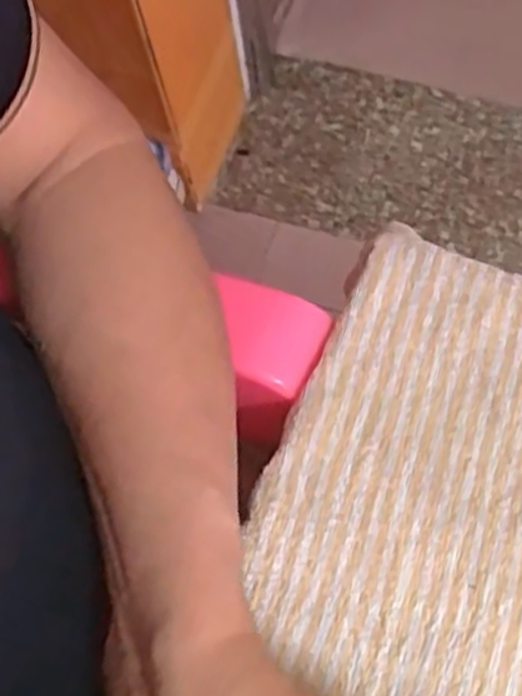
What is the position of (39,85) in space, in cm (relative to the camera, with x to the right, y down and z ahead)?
(-8.1, -9.6, 34.0)

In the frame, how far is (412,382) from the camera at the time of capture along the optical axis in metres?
0.375

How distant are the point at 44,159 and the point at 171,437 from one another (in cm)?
12.1

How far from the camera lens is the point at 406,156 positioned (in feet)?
3.440

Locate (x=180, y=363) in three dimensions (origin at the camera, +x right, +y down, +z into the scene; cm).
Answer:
(-3.0, 0.7, 33.1)

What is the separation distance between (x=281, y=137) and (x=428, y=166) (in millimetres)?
185

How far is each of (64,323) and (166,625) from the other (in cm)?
12.5

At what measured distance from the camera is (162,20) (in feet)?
2.573

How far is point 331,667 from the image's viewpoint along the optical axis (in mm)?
323

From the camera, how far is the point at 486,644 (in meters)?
0.320

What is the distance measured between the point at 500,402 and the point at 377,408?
5.5 cm

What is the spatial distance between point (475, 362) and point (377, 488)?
0.249 feet

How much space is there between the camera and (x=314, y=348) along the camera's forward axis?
1.295 feet

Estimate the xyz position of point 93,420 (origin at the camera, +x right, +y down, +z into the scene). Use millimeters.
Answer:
(-62, 28, 323)

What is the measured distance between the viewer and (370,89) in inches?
42.48

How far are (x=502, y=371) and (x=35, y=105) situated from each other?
0.220 m

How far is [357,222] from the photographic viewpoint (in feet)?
3.324

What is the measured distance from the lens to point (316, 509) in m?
0.355
